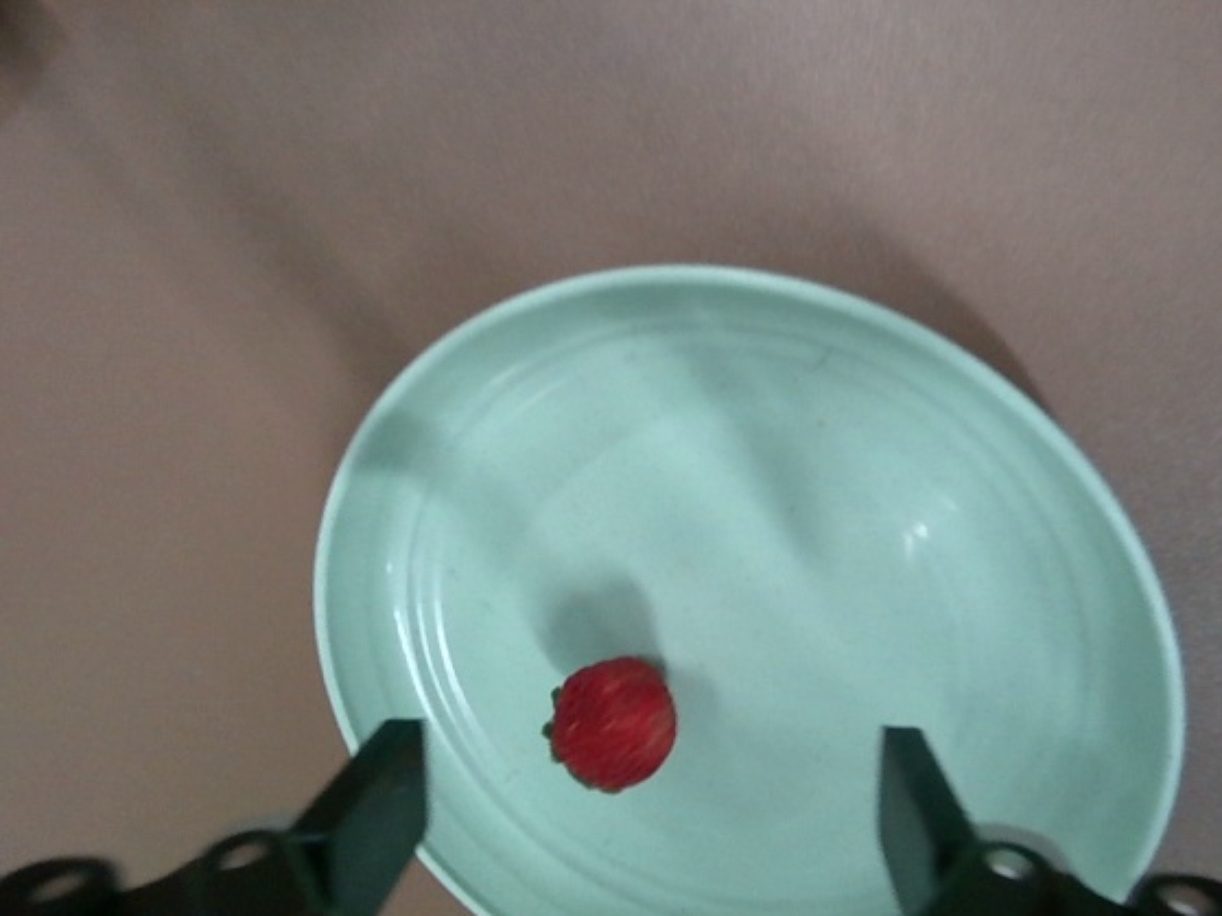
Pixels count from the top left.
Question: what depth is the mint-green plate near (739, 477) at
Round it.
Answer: Roughly 20 cm from the viewpoint.

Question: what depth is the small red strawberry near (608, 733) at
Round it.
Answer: Roughly 20 cm from the viewpoint.

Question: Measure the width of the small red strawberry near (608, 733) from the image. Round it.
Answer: Close to 3 cm.

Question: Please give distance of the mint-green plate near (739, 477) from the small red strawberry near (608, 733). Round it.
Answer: roughly 7 cm

